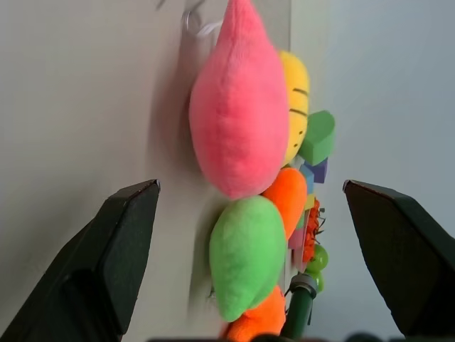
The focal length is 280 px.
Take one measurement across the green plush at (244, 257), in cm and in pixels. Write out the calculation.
Actual span ≈ 6.3 cm
Opposite edges: (209, 263), (285, 252)
Span in the image = √((285 - 209)² + (263 - 252)²) = 77 px
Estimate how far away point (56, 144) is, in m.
0.09
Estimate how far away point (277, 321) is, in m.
0.31
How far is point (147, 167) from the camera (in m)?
0.13
